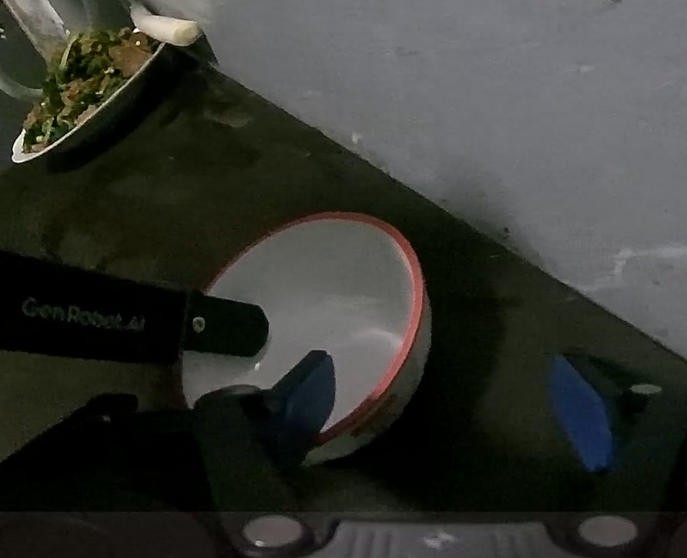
- The spot at 318,248 is further than the grey wall at 589,40 by how much?
- about 9.8 centimeters
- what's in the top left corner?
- a dish of chopped green and brown food
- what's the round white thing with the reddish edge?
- a bowl
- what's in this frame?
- A gripper with blue-padded fingers is at an empty white bowl with a red rim on a dark surface, with a dish of chopped green and brown food near a grey wall.
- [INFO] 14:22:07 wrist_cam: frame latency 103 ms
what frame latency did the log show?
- 103 ms
